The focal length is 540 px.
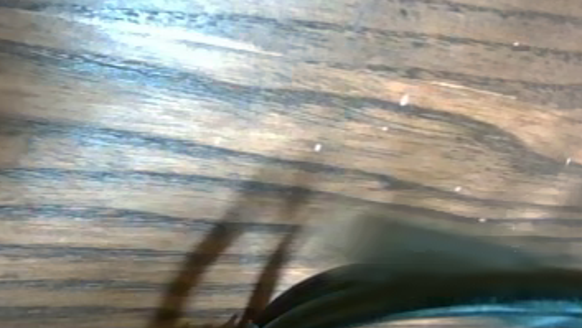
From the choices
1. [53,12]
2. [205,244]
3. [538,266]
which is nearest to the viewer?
[53,12]

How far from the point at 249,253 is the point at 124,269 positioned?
2.2 centimetres

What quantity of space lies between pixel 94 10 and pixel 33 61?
10 millimetres

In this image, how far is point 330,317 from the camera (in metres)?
0.094

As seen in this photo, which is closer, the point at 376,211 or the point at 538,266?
the point at 376,211

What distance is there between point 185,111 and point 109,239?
0.023 m

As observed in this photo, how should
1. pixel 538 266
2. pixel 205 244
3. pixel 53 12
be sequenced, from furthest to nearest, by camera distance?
pixel 538 266
pixel 205 244
pixel 53 12

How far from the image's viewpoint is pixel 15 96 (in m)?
0.067

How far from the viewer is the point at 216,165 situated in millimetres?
85

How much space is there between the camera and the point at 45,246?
7.4 cm

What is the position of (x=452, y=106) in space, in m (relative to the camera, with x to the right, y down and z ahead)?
(0.031, -0.011, 0.108)

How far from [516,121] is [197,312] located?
3.05 inches

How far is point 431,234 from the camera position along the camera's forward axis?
115 mm

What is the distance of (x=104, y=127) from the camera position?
0.243 ft

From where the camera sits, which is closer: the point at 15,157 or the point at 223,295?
the point at 15,157

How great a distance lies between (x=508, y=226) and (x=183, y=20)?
0.090 m

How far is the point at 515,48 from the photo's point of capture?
0.112 metres

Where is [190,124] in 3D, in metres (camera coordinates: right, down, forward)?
(-0.015, -0.006, 0.081)

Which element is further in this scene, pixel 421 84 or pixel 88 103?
pixel 421 84

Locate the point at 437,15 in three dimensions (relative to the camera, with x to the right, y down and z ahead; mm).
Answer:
(26, -27, 99)

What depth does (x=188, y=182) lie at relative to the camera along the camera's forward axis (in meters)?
0.083

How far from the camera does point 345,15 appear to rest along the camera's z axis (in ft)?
0.292

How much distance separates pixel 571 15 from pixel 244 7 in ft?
0.246
